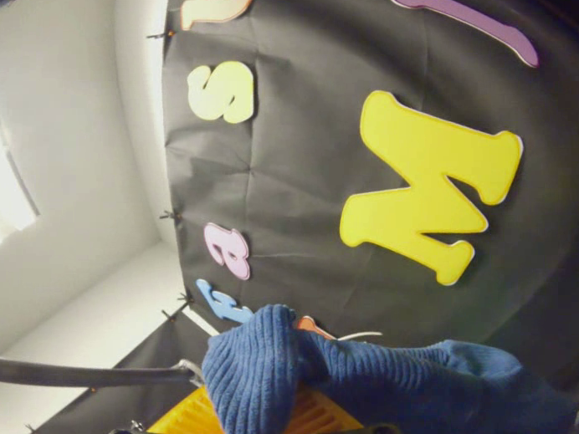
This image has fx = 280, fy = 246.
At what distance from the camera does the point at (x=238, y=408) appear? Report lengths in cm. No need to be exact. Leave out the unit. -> 7
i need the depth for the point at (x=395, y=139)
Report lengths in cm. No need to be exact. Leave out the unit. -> 45
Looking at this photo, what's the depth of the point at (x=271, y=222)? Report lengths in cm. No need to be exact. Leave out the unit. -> 72
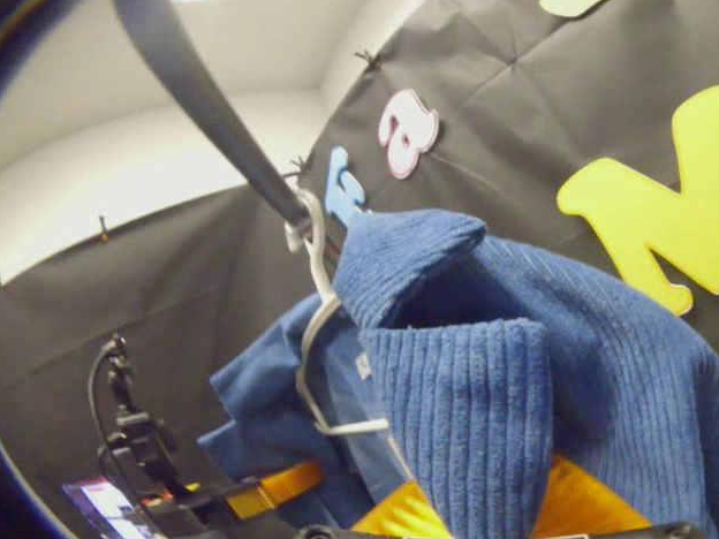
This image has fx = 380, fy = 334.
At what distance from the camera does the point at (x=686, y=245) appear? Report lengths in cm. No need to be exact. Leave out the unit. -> 35
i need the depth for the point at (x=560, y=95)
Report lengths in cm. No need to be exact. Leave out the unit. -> 49
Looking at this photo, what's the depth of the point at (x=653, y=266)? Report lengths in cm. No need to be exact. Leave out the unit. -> 39
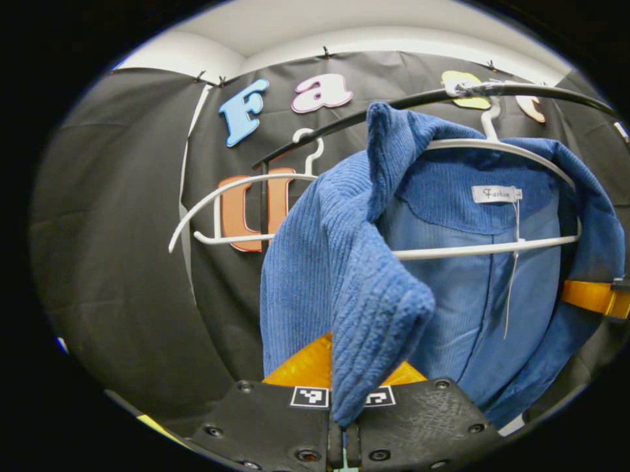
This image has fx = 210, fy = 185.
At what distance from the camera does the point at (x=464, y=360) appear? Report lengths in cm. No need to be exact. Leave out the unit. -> 13
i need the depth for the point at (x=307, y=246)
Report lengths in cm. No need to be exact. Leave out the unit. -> 12
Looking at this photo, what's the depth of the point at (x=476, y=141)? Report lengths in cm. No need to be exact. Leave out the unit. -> 10
